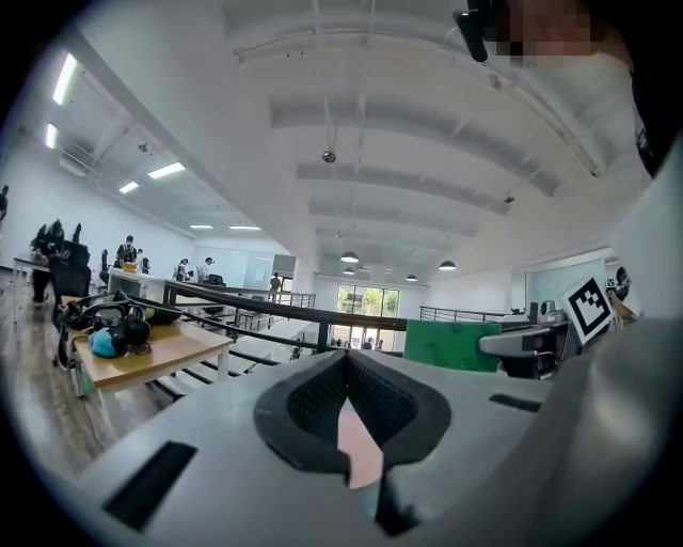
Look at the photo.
(1) Depth estimate for point column 395, row 191, please.
[A] 3.7 m
[B] 25.5 m
[C] 7.1 m
[D] 13.4 m
Solution: A
(2) From where the camera stands, is point column 438, row 178 or point column 403, row 274 closer?
[A] point column 438, row 178
[B] point column 403, row 274
Solution: A
(3) Looking at this photo, what's the depth of point column 288, row 191?
[A] 12.7 m
[B] 6.5 m
[C] 3.3 m
Solution: C
(4) Give the depth of point column 462, row 330 relative to the camera.
[A] 0.2 m
[B] 0.1 m
Solution: A
(5) What's the depth of point column 342, row 279 in this frame?
[A] 7.6 m
[B] 2.9 m
[C] 4.7 m
Solution: A
(6) Give me the range from the camera to point column 329, row 302.
[A] 0.7 m
[B] 1.6 m
[C] 7.4 m
[D] 3.4 m
Solution: C
(7) Measure point column 403, row 274 to point column 342, row 279, straight line.
[A] 5.4 m
[B] 3.0 m
Solution: B
